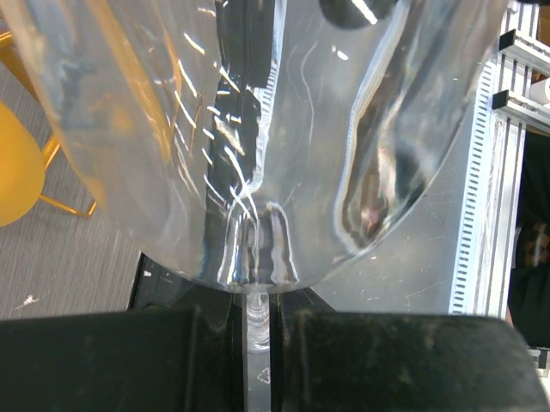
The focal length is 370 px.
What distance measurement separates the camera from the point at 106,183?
0.09 meters

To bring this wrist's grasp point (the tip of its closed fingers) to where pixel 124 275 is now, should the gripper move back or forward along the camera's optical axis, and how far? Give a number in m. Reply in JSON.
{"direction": "forward", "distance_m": 0.273}

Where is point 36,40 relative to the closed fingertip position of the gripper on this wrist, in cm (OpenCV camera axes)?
(-4.7, -5.5, -6.9)

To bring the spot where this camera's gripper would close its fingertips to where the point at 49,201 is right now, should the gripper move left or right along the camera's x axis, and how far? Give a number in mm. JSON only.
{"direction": "left", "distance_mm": 238}

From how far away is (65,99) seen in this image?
85 millimetres

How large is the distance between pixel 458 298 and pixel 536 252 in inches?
16.85

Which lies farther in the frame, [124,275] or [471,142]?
[471,142]

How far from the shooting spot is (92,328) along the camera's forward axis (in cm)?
3.3

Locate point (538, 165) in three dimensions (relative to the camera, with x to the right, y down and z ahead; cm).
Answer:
(60.8, -9.4, 85.8)

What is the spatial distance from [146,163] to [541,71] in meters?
0.83

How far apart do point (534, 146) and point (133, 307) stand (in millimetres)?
914

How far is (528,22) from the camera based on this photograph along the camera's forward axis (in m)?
0.70

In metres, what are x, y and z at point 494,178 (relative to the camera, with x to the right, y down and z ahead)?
(0.380, -0.047, 0.644)

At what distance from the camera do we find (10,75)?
39.3 cm

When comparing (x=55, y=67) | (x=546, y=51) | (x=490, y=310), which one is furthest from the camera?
(x=546, y=51)

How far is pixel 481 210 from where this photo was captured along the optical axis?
0.63 metres

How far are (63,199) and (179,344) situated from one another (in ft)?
1.41

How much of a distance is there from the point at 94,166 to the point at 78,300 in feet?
1.23

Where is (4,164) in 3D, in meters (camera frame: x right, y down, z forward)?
(-0.144, -0.022, 0.194)

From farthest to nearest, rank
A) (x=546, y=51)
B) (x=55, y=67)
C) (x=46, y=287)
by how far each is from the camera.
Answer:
(x=546, y=51) > (x=46, y=287) > (x=55, y=67)

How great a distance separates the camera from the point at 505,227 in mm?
646

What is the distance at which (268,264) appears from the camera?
8.2 cm

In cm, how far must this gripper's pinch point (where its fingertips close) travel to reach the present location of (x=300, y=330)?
10.8

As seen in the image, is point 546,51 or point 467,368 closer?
point 467,368

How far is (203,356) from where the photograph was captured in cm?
4.6

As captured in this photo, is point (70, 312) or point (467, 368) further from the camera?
point (70, 312)

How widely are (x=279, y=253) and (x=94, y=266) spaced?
1.284ft
